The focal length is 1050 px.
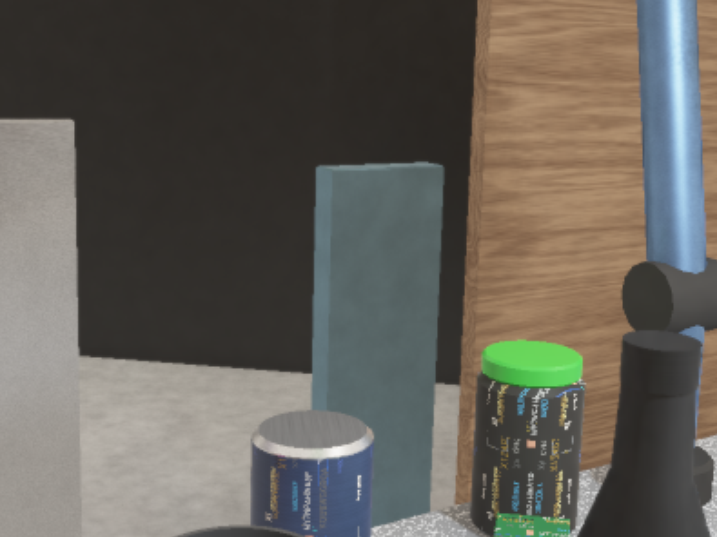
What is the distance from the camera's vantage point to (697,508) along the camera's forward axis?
0.40m

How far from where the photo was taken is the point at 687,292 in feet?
2.49

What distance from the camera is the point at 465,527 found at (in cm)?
76.2

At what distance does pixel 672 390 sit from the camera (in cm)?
38.8

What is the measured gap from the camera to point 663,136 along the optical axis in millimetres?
767

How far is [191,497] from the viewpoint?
8.846ft

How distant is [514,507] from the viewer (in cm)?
72.3
